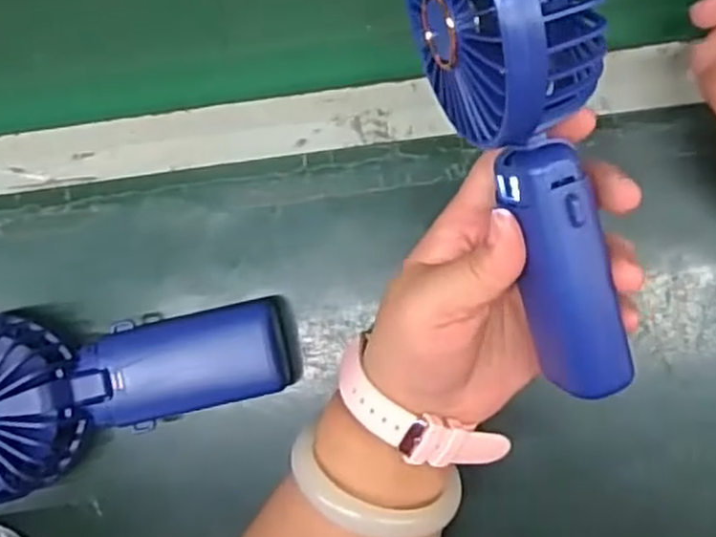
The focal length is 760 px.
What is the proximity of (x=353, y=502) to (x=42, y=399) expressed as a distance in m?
0.15

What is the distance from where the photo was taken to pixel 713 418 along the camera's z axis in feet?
1.16

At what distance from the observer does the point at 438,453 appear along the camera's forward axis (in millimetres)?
313

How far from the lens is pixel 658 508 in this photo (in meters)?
0.35

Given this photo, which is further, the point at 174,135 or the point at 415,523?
the point at 174,135

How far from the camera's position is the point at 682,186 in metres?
0.35

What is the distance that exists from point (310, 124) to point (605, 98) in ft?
0.48

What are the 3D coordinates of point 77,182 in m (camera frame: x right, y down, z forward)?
(-0.140, -0.043, 0.394)

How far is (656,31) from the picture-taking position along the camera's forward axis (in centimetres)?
39.3

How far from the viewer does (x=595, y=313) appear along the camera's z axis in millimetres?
266

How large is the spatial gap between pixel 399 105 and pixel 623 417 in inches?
7.37

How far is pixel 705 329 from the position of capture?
354 millimetres

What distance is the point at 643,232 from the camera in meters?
0.36

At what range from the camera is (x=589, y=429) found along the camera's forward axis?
358mm

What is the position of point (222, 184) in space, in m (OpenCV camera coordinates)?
(-0.068, -0.042, 0.390)

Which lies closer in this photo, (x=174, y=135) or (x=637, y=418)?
(x=637, y=418)

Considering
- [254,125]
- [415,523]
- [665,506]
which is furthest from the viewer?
[254,125]

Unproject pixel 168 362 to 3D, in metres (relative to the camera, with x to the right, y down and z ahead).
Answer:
(-0.086, 0.043, 0.358)

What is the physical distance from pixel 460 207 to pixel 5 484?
0.774ft

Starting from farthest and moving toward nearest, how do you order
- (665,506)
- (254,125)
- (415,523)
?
(254,125), (665,506), (415,523)

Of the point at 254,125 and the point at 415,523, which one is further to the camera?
the point at 254,125

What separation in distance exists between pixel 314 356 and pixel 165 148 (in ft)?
0.43

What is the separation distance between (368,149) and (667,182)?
14.7cm
